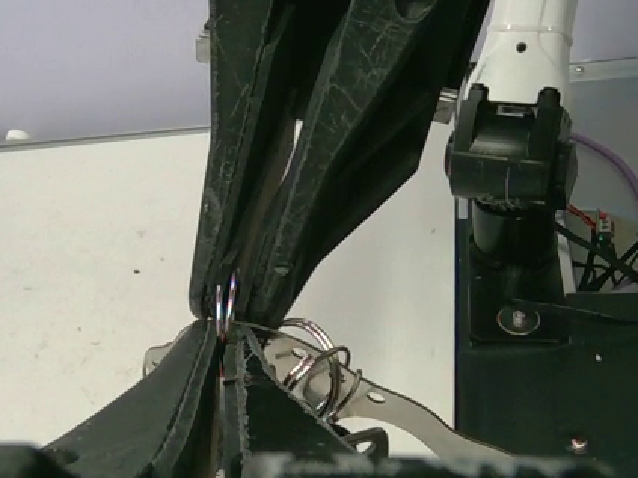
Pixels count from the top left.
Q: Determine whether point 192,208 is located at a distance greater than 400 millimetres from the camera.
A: Yes.
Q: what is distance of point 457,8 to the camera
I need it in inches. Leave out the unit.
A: 5.7
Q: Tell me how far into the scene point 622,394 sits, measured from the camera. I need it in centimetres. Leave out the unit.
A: 45.6
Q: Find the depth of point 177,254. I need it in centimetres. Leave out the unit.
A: 64.6
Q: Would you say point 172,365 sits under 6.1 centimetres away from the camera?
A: No.
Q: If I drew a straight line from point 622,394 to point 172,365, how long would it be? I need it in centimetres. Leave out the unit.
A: 42.3
